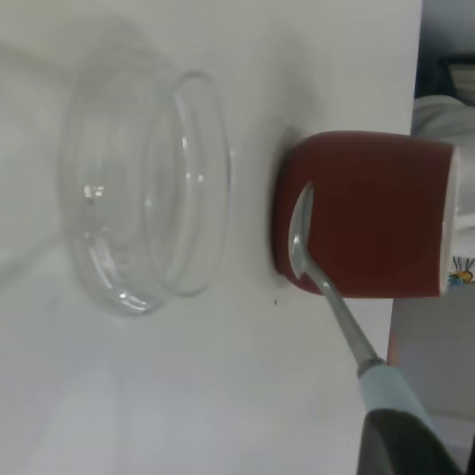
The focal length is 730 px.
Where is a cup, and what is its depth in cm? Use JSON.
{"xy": [385, 186], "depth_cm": 37.6}
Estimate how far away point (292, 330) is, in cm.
47.4
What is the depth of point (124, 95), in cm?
24.2
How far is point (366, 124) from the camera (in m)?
0.624
